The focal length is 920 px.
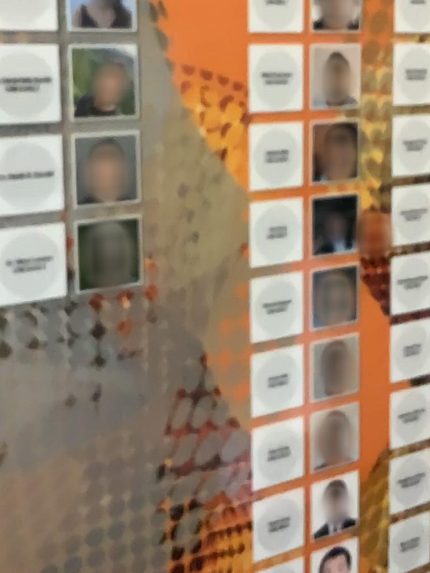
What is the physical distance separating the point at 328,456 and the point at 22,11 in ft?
2.14

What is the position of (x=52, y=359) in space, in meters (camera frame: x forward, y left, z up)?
(0.94, 0.16, -0.07)

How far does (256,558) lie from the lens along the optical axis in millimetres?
1134

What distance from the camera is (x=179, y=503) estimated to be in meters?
1.06

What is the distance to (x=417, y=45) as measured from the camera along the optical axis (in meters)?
1.11

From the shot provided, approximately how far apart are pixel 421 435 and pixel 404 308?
18cm

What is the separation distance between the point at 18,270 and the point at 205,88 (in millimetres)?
276

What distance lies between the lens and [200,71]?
959 millimetres

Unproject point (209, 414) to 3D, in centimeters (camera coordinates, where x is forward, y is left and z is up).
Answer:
(105, 1, -14)

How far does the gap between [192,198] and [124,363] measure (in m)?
0.19

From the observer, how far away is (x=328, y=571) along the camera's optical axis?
1.20 metres

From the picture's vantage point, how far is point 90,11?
0.88m

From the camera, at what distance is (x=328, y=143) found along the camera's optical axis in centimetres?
106

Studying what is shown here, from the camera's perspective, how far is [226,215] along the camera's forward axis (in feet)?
3.31

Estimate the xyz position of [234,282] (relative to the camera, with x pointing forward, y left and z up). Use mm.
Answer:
(1034, -22, 4)

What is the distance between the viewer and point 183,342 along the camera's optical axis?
3.34ft
